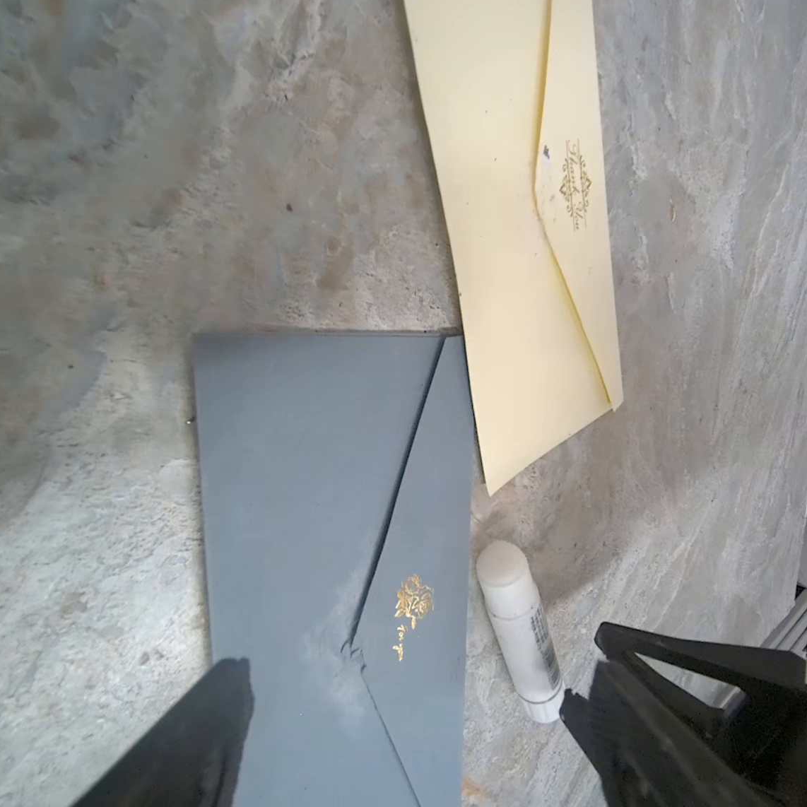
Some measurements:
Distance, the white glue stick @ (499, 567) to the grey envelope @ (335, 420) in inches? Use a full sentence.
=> Taking depth into account, the white glue stick @ (499, 567) and the grey envelope @ (335, 420) are 4.3 inches apart.
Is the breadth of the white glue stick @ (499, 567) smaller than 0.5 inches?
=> no
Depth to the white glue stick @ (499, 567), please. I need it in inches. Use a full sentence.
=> The camera sees the white glue stick @ (499, 567) at a depth of 8.7 inches.
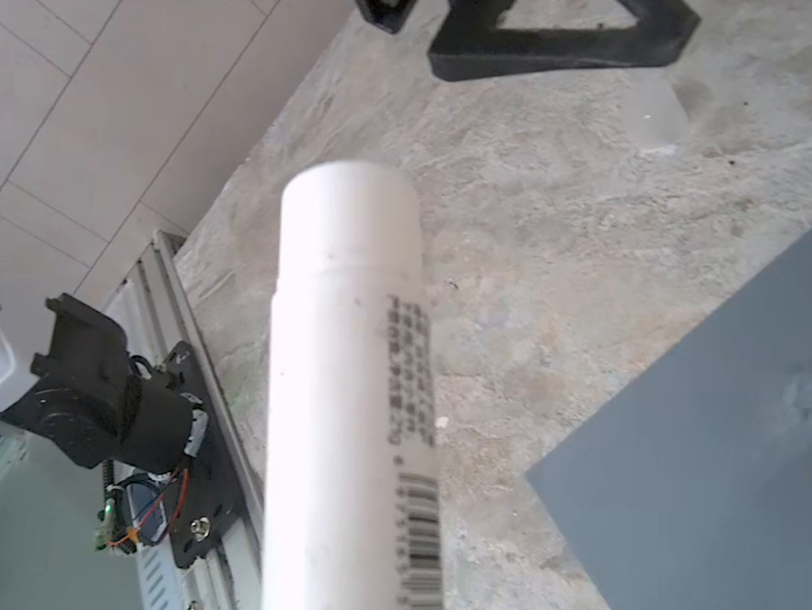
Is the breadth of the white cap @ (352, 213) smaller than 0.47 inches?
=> no
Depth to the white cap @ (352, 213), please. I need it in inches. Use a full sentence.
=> The camera sees the white cap @ (352, 213) at a depth of 3.8 inches.
